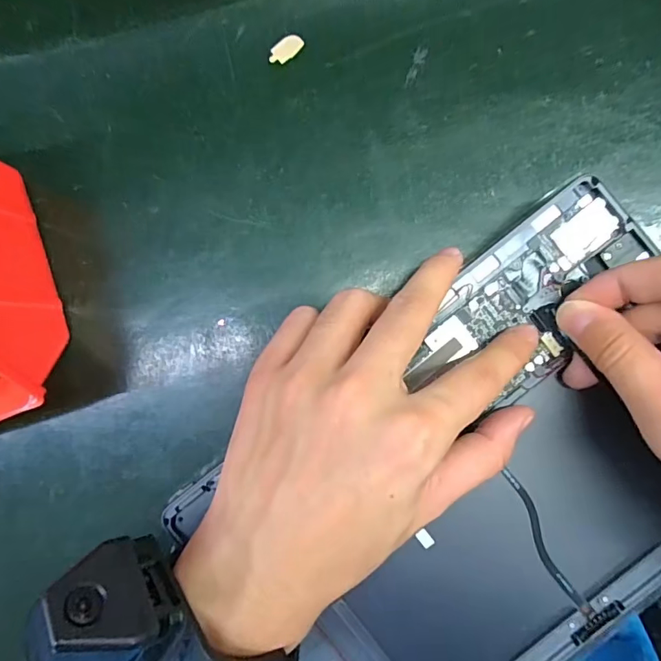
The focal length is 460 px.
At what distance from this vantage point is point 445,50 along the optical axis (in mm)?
241

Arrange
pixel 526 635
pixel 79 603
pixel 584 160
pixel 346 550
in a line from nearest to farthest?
pixel 79 603 → pixel 346 550 → pixel 526 635 → pixel 584 160

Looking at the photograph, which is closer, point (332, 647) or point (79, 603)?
point (79, 603)

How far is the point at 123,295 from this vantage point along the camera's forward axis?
0.244 meters

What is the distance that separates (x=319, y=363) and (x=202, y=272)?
0.345 ft

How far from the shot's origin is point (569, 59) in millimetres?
240

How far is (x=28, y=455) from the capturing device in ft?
0.808

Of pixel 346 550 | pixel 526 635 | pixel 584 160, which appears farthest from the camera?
pixel 584 160

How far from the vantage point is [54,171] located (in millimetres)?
246

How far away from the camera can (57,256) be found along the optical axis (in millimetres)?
248

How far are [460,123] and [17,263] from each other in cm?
23.0

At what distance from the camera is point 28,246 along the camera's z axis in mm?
228

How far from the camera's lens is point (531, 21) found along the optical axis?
240 mm

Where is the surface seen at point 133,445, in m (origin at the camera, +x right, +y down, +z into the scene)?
(-0.104, 0.061, 0.244)

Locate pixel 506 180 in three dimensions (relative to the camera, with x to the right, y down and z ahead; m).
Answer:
(0.092, -0.078, 0.240)

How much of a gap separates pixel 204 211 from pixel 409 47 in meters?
0.138

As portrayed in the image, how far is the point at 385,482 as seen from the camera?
155 millimetres

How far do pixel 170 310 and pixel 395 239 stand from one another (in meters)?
0.125

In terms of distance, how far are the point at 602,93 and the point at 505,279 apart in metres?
0.118

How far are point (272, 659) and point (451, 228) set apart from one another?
0.207 m

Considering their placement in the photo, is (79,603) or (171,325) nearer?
(79,603)

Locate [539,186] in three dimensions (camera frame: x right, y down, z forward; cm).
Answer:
(10.9, -7.5, 23.9)

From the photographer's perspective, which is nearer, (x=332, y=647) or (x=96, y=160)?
(x=332, y=647)
